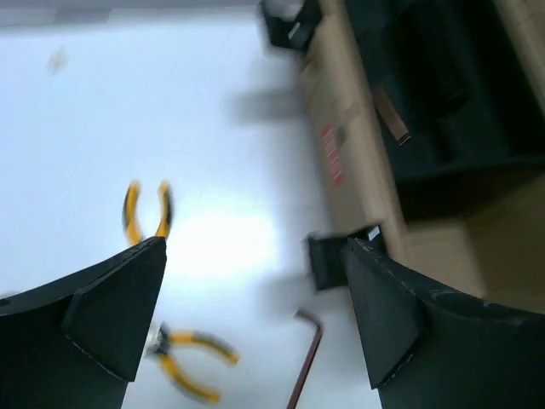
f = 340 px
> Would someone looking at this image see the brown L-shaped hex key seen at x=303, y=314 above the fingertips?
No.
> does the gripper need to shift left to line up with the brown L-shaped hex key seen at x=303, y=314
no
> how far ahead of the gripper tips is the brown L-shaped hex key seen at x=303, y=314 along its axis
79 millimetres along the approach axis.
